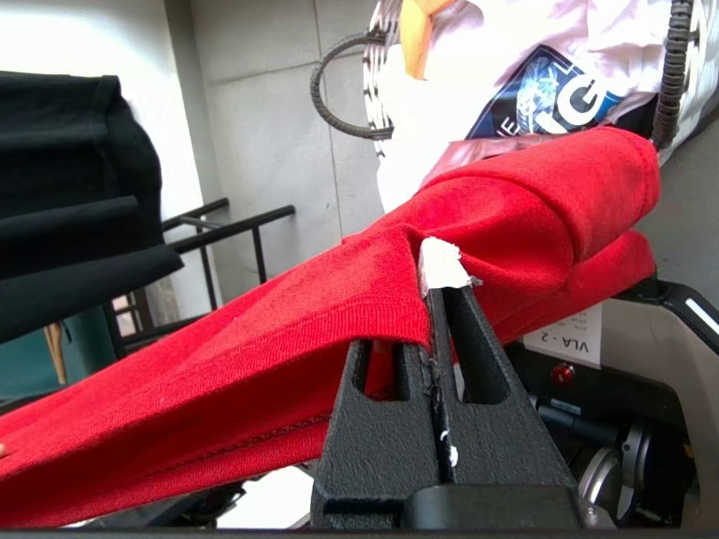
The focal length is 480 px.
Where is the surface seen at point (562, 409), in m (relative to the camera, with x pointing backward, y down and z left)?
(-0.640, 0.189, -0.274)

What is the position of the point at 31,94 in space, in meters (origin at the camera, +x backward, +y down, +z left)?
(-0.672, -0.241, 0.451)

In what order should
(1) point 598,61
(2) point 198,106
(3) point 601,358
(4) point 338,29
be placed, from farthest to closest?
(2) point 198,106 > (4) point 338,29 > (3) point 601,358 > (1) point 598,61

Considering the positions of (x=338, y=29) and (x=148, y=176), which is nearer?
(x=148, y=176)

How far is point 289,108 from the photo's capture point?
131.2 cm

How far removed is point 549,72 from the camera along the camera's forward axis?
437 millimetres

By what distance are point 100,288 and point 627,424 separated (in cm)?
73.7

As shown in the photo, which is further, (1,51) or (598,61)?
(1,51)

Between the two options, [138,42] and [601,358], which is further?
[138,42]

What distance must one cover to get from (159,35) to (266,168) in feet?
1.667

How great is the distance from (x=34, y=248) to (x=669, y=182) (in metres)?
0.873

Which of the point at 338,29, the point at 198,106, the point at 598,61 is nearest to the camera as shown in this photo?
the point at 598,61

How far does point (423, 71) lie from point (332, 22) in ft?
2.231

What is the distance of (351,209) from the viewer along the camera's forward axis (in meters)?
1.254

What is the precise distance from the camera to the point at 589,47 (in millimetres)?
391

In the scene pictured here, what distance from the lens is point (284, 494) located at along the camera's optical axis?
67.8 cm

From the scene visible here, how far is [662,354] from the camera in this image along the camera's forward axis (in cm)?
51.8

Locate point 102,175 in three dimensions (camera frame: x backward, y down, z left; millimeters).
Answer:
(-710, -137, 373)

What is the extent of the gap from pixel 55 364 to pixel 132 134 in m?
0.773

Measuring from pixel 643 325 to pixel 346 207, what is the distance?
85.0 centimetres

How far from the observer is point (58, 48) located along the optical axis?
1.302 meters

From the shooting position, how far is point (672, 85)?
0.317 m

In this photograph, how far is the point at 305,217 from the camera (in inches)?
55.11
